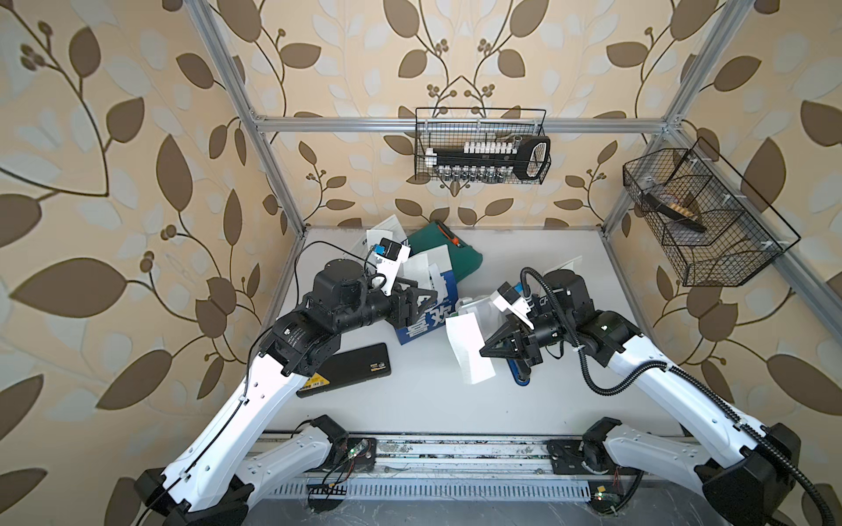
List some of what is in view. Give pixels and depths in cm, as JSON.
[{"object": "black tool set in basket", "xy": [528, 157], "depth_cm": 85.6}, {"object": "orange black utility knife", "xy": [440, 225], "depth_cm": 110.2}, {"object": "dark object in right basket", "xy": [691, 224], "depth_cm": 77.6}]
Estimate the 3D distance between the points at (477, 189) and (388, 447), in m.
0.828
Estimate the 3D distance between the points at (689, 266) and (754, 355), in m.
0.275
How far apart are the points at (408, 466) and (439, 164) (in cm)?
74.9
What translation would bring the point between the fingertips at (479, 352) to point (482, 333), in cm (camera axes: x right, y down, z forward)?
0.5, -3.9, -0.8
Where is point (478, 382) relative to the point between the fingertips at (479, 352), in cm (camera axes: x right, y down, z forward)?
0.0, 6.1, 1.1
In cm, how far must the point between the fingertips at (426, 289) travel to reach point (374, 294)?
12.6
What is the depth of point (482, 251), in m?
1.124
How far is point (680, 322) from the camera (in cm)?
91.1
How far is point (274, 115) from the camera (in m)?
0.937
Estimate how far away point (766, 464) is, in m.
0.380
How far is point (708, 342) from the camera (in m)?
0.825
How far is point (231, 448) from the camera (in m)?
0.388
